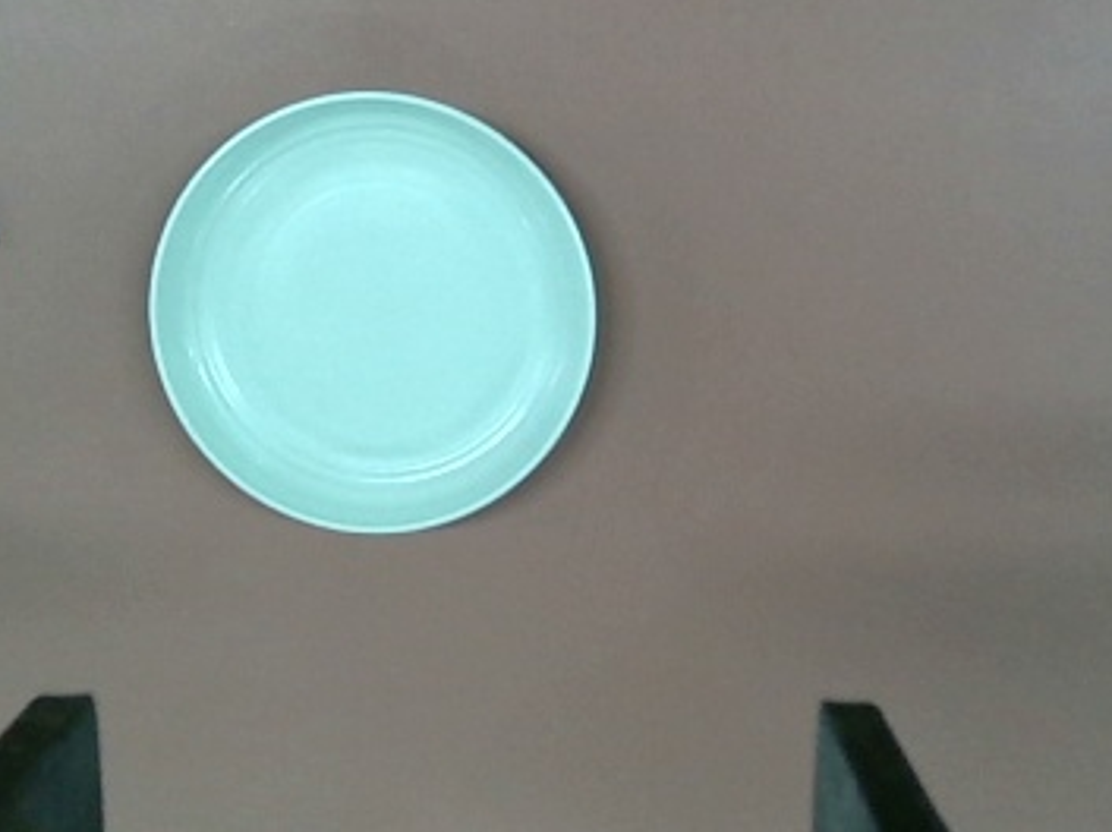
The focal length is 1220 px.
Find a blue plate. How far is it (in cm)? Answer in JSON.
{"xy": [370, 278], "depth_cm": 56.3}
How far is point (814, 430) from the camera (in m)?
0.57
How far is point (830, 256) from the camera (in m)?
0.56
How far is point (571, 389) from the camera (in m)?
0.55
